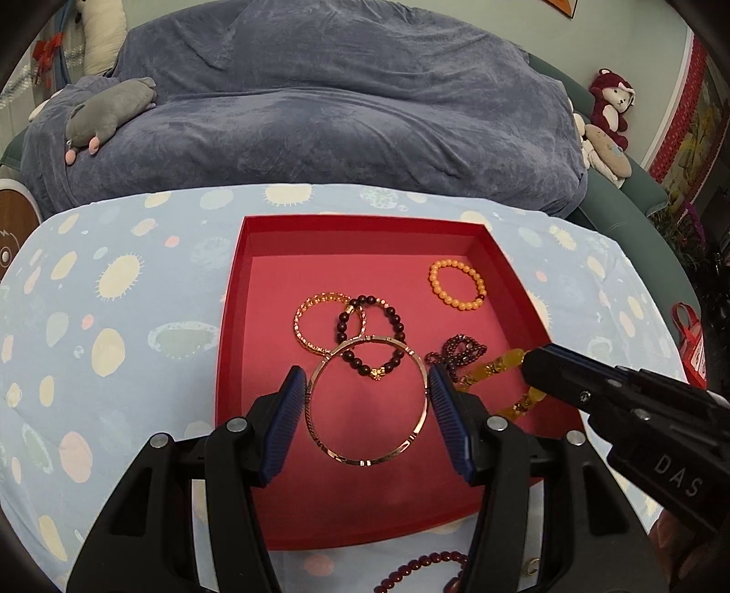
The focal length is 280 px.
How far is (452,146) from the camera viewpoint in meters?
0.733

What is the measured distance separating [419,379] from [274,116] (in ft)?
2.518

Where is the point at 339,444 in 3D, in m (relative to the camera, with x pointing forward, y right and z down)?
(0.170, -0.017, 0.100)

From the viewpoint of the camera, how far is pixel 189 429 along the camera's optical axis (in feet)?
0.505

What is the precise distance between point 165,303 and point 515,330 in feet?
1.060

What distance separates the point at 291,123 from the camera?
2.084 feet

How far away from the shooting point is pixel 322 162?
691 mm

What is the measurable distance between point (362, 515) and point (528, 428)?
0.152 m

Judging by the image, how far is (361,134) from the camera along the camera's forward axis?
671 mm

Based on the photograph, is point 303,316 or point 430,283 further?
point 430,283

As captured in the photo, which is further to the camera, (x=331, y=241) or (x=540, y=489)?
(x=331, y=241)

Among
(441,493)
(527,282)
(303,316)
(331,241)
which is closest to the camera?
(441,493)

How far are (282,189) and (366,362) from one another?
0.254 meters

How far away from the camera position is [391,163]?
0.725 meters

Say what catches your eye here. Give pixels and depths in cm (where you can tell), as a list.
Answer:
- thin gold bangle [367, 449]
- red tray [232, 314]: 17.9 cm
- yellow bead bracelet [495, 368]
- spotted blue cloth [113, 319]
- dark bead bracelet [393, 319]

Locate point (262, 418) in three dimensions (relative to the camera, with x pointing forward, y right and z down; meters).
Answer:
(0.082, -0.034, 0.040)

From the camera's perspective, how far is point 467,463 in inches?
2.58

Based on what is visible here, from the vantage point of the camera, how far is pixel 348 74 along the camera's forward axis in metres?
0.812
